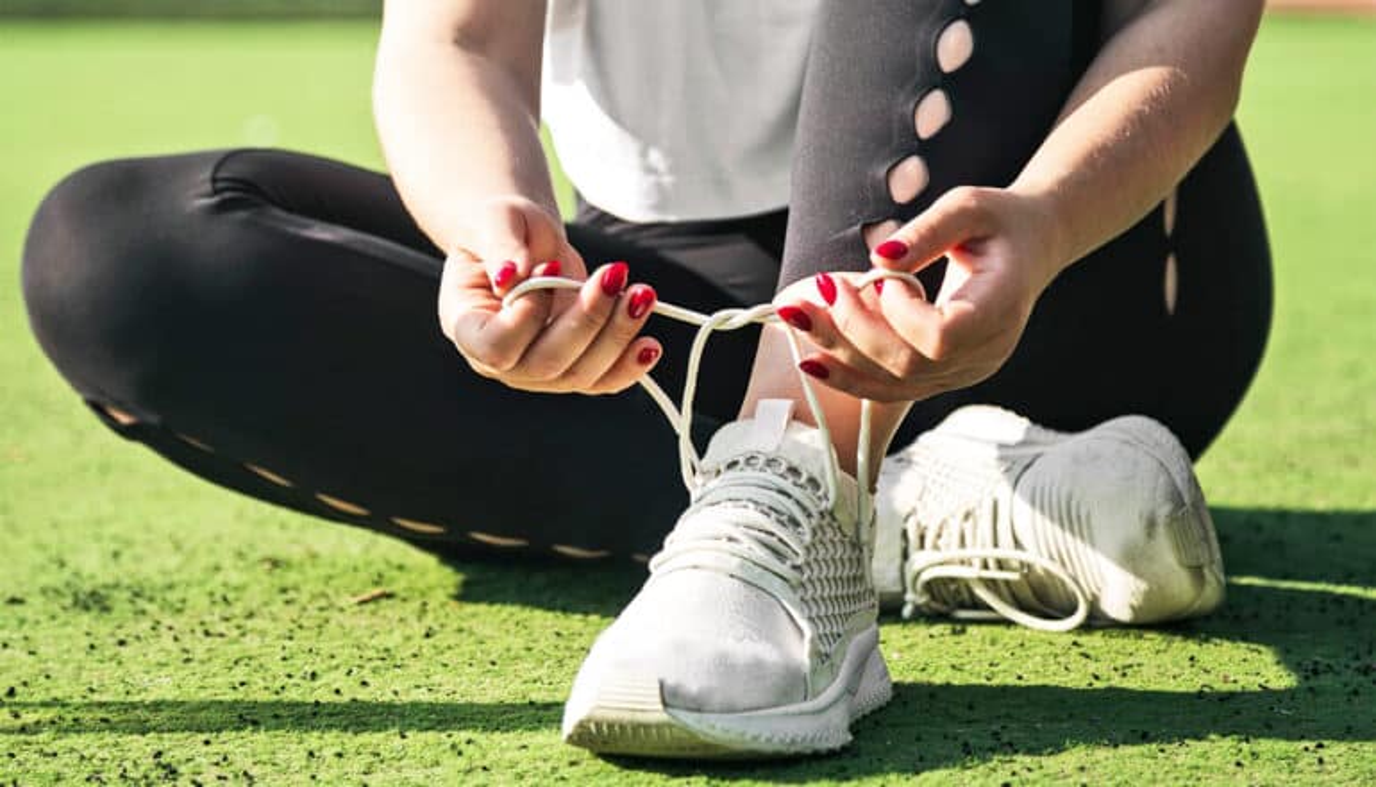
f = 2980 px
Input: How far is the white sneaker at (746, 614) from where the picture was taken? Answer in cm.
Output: 121
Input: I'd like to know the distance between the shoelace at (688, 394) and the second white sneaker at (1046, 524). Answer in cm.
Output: 22
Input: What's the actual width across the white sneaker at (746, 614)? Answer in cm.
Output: 11
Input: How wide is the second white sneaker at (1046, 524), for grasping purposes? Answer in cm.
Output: 9
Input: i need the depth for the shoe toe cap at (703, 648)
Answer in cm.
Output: 118
